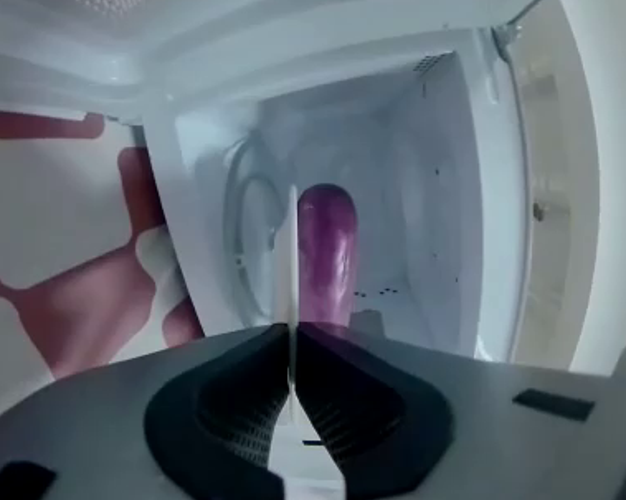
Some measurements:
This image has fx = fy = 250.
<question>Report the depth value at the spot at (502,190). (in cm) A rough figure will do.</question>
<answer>Approximately 13 centimeters.</answer>
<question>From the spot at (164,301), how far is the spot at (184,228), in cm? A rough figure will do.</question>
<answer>About 6 centimeters apart.</answer>
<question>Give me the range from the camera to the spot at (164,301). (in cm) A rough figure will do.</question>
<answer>Depth: 17 centimeters.</answer>
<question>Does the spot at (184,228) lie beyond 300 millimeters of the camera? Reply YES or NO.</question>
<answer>NO</answer>
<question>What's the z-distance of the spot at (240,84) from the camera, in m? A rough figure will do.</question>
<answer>About 0.11 meters from the camera.</answer>
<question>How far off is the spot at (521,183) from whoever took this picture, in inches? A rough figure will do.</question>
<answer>I'd estimate 5 inches.</answer>
